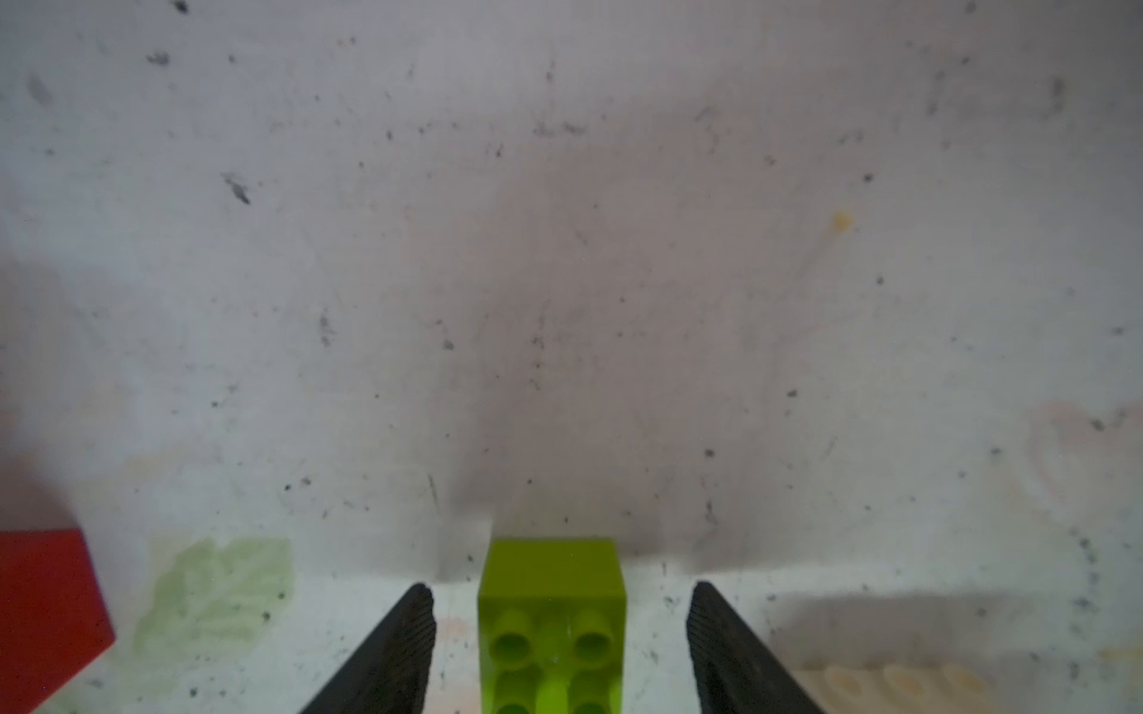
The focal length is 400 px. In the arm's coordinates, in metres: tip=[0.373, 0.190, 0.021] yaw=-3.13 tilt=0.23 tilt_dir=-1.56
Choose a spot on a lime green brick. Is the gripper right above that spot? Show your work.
Lime green brick: at (553, 596)
Where the gripper would land: (563, 601)
Offset right in the picture ≈ -0.002 m
Offset up in the picture ≈ 0.012 m
Picture right, in the arm's axes = (cos(yaw), sin(yaw)) = (cos(-3.13), sin(-3.13)) = (-1.000, -0.012)
Picture up, in the arm's axes = (-sin(yaw), cos(yaw)) = (0.012, -1.000)
Move = offset right × picture right + offset up × picture up = -0.002 × (-1.000, -0.012) + 0.012 × (0.012, -1.000) = (0.002, -0.012) m
Goal = tip + move = (0.373, 0.190) + (0.002, -0.012) = (0.375, 0.178) m
Length of the move = √(0.002² + (-0.012)²) = 0.012 m
Lined up (within 0.02 m)? 0.012 < 0.02, so yes
